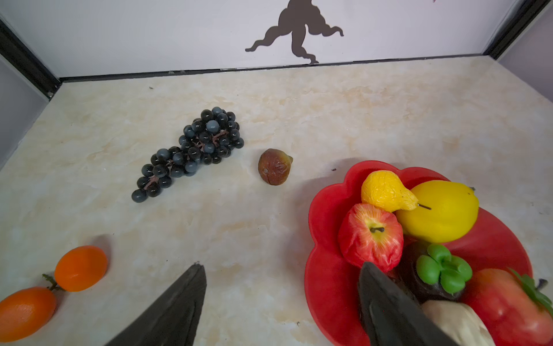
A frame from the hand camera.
Between the brown fig seen at column 273, row 166 and point column 456, row 48, the greater distance from the camera belongs to point column 456, row 48.
Comparing point column 216, row 88 with the black grapes seen at column 191, row 153, the object at greater depth is point column 216, row 88.
From the lens, point column 230, row 207 is about 285 millimetres away.
Looking through the camera, point column 415, row 151 is about 356 millimetres away.
Of point column 311, row 166 and point column 213, row 313, the lower depth value goes to point column 213, row 313.
